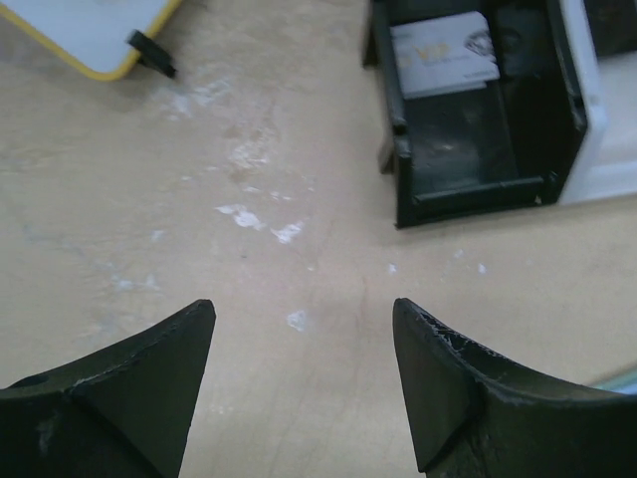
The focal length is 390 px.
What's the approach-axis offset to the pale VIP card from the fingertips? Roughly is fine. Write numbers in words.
Twenty-four centimetres
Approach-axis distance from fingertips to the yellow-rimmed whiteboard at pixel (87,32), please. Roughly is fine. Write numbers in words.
Twenty-two centimetres
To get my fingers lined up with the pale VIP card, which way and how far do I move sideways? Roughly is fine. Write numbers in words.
Eleven centimetres right
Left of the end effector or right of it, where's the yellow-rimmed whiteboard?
Left
